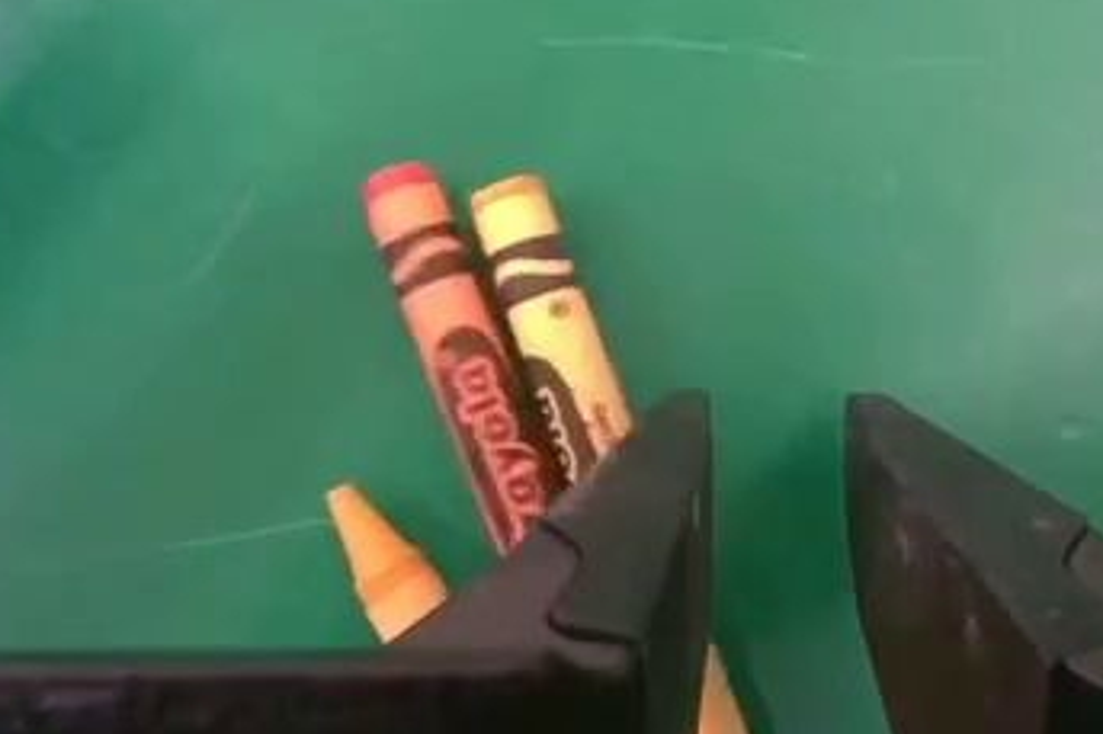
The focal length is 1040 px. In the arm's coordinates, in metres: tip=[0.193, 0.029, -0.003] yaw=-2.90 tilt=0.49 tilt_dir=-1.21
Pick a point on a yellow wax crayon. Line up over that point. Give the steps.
Yellow wax crayon: pixel (553, 325)
Going straight down, the gripper lands at: (780, 434)
Offset right in the picture: about -0.025 m
Offset up in the picture: about 0.011 m
Picture right, in the arm's axes = (cos(yaw), sin(yaw)) = (cos(-2.90), sin(-2.90)) = (-0.971, -0.239)
Picture up, in the arm's axes = (-sin(yaw), cos(yaw)) = (0.239, -0.971)
Move = offset right * picture right + offset up * picture up = -0.025 * (-0.971, -0.239) + 0.011 * (0.239, -0.971) = (0.027, -0.005) m
Goal = tip + move = (0.193, 0.029) + (0.027, -0.005) = (0.220, 0.024) m
Length of the move = sqrt(0.027^2 + (-0.005)^2) = 0.027 m
Lined up to begin with (within 0.02 m)? 0.027 >= 0.02, so no
